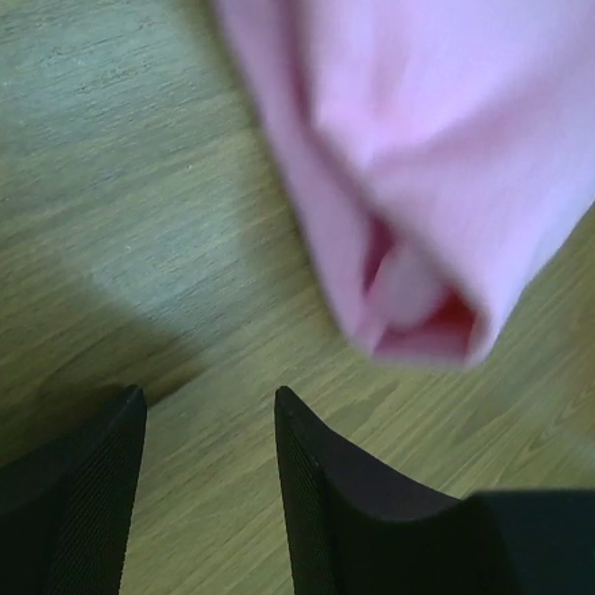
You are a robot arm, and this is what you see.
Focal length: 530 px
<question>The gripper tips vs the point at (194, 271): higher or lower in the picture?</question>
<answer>Lower.</answer>
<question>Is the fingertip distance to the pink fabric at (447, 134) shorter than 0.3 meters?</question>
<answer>Yep.</answer>
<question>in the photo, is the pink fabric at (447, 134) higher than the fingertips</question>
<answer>Yep.</answer>
